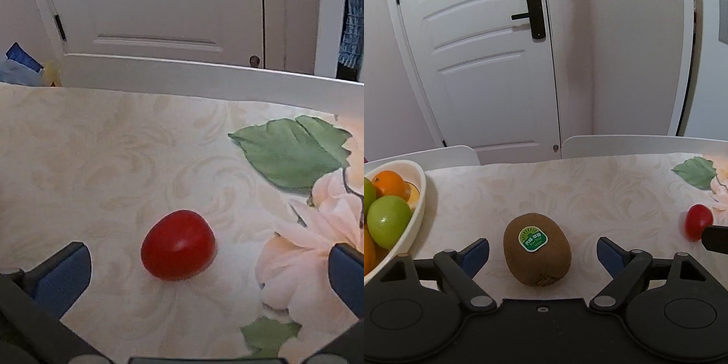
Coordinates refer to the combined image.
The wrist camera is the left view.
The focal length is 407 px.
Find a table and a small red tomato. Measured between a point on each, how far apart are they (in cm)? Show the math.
Table: pixel (65, 162), depth ≈ 24.9 cm
Small red tomato: pixel (178, 245), depth ≈ 17.9 cm
Difference across the image ≈ 8.5 cm
Depth difference = 24.9 - 17.9 = 7.0 cm
Straight-line distance = √(difference across the image² + depth difference²) = √(8.5² + 7.0²) = 11.0 cm
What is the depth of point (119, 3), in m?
1.265
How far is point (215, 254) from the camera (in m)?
0.190
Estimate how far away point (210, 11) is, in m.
1.197
